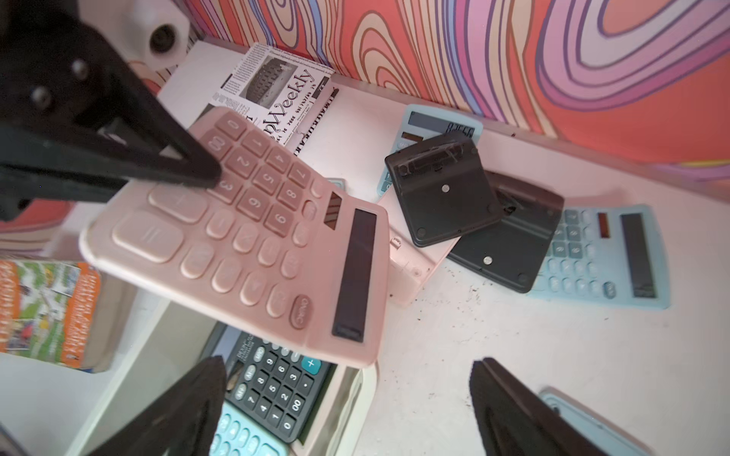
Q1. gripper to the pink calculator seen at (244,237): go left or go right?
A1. Left

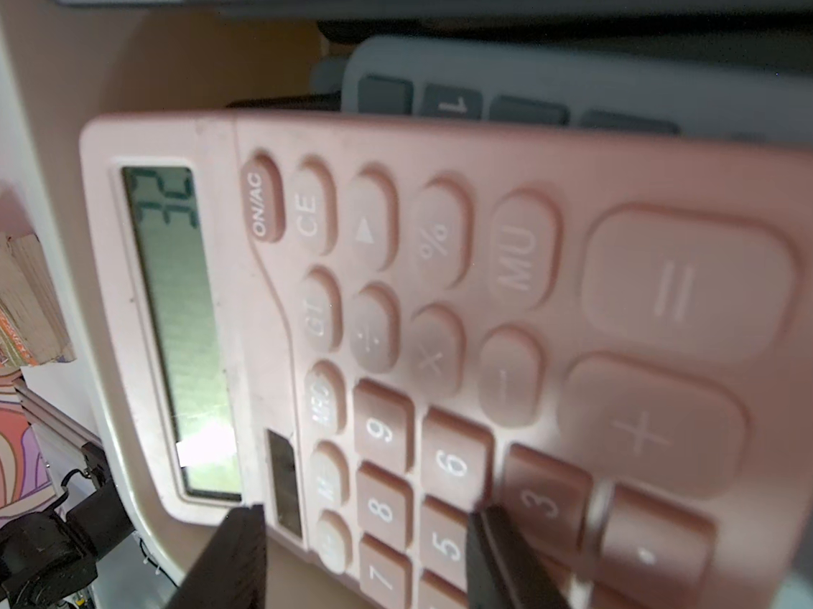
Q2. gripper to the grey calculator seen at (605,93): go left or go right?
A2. Right

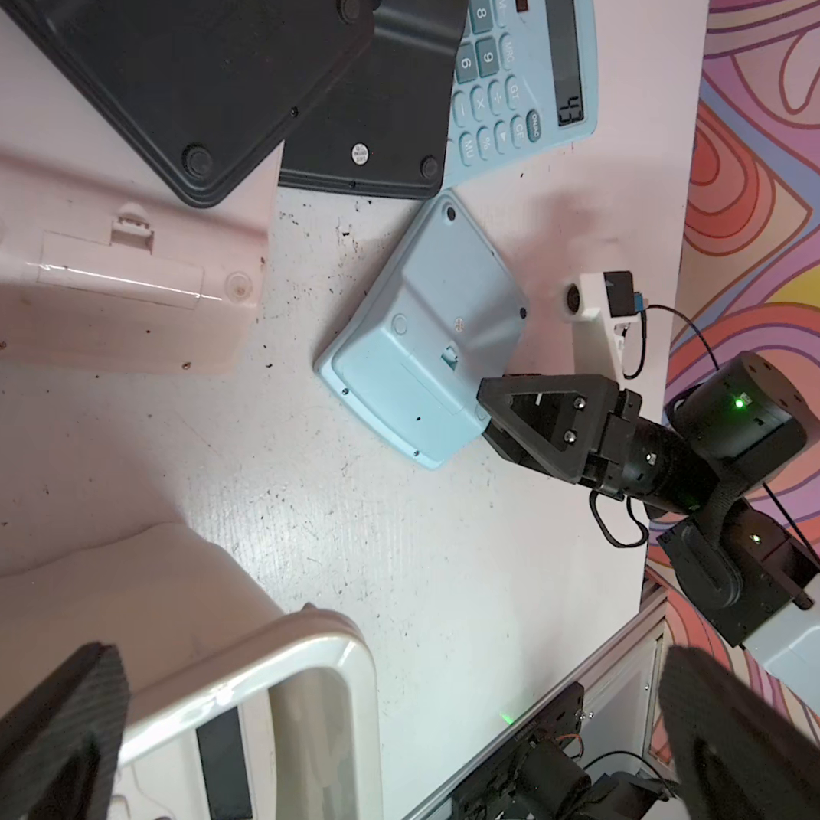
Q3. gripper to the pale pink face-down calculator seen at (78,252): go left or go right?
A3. Left

